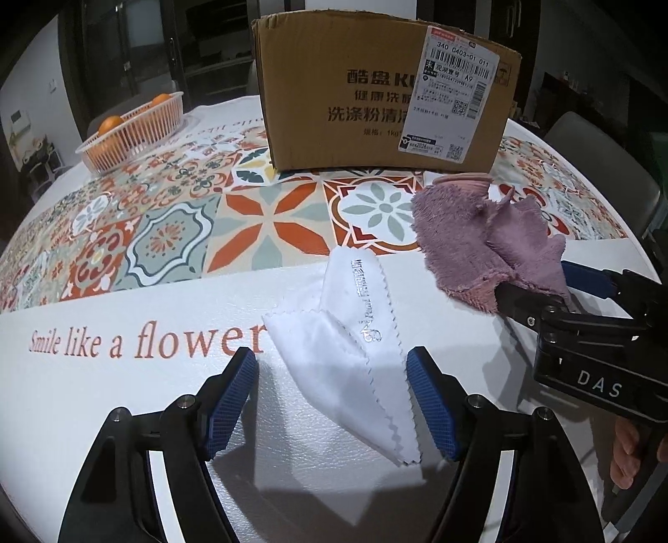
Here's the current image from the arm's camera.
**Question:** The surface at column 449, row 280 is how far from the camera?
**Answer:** Around 14.6 cm

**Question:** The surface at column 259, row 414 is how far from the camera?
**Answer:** Around 10.6 cm

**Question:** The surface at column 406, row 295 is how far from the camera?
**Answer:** Around 14.4 cm

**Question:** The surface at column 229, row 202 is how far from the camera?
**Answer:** Around 20.2 cm

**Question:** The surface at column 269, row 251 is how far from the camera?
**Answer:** Around 16.6 cm

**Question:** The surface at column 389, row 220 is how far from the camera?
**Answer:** Around 18.3 cm

